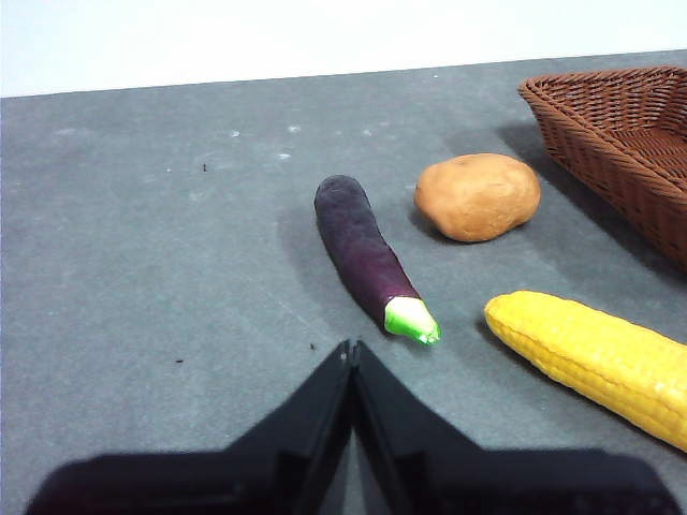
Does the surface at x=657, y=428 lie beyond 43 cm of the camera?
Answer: No.
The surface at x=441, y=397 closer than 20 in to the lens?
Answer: Yes.
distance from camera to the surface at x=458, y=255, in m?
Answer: 0.351 m.
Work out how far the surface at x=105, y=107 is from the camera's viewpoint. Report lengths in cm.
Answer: 62.0 cm.
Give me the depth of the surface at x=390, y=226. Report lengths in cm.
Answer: 38.4 cm.
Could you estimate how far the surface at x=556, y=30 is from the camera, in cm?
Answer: 75.3 cm.
